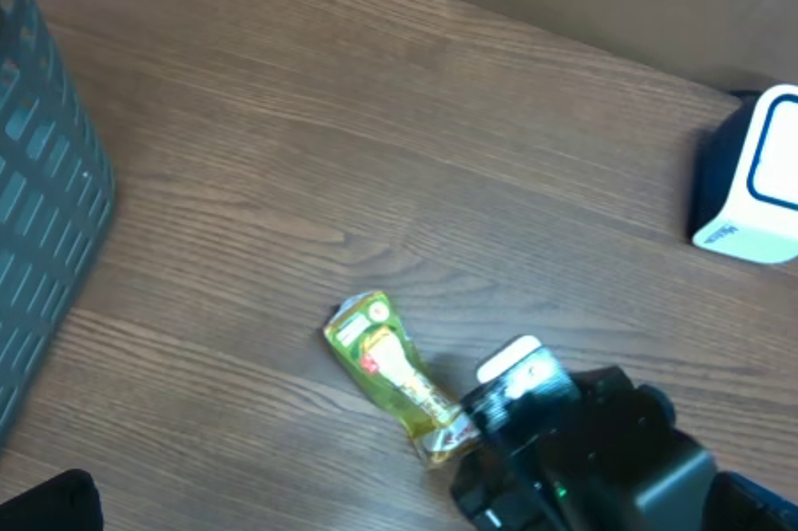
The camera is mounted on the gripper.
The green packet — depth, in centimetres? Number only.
40.2
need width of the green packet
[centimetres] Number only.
4.5
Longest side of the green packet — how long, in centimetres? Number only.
13.6
